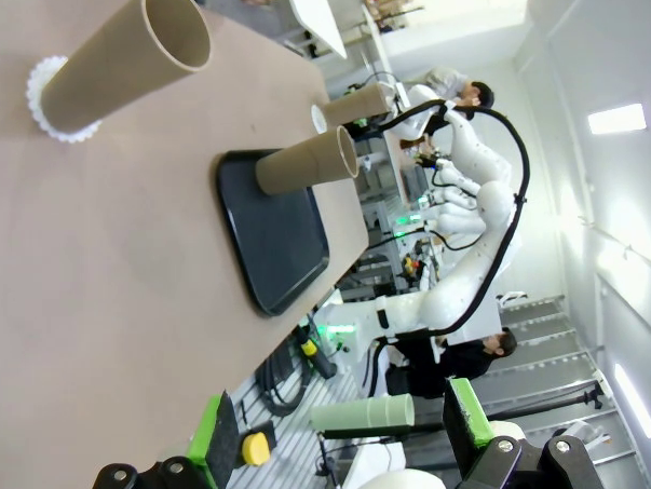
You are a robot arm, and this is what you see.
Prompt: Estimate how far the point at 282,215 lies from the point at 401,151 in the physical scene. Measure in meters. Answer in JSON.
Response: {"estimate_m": 2.06}

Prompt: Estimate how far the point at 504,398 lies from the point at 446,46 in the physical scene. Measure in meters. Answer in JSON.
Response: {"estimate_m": 3.71}

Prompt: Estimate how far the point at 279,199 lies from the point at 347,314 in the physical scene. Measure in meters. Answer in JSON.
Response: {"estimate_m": 0.51}

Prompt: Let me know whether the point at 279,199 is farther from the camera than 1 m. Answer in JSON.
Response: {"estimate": false}

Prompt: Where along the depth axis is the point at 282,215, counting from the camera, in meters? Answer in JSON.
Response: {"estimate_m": 0.71}

